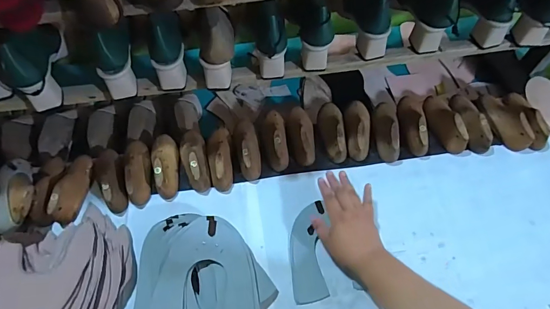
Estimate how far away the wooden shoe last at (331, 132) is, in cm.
74.7
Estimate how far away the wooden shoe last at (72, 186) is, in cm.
68.8
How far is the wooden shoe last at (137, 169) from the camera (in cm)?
70.4
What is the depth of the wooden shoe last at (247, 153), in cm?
73.2
